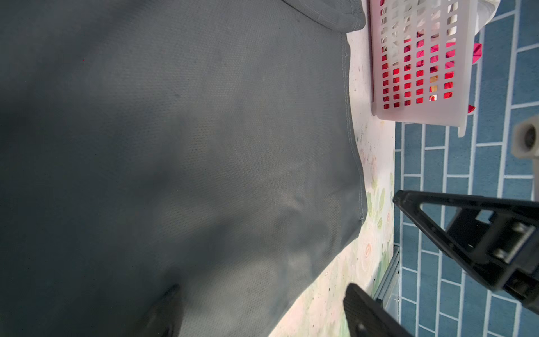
### My hand camera: how far up or down to the cloth at (182,171) from my aim (centimeters)? Tell me briefly.
Offset is 5 centimetres up.

### How should I move — left/right, up/down — so the gripper aims at the white perforated basket at (422,32) (centimeters)? Tell me briefly.
About 21 centimetres to the right and 14 centimetres up.

### Camera distance of the cloth at (182,171) (centimeters)? Tell me briefly.
I'd say 9 centimetres.

### How far away does the white perforated basket at (422,32) sit from the point where this was shot (centimeters)? Tell me briefly.
Approximately 24 centimetres.

### Is the cloth at (182,171) further left than the gripper is?
Yes.

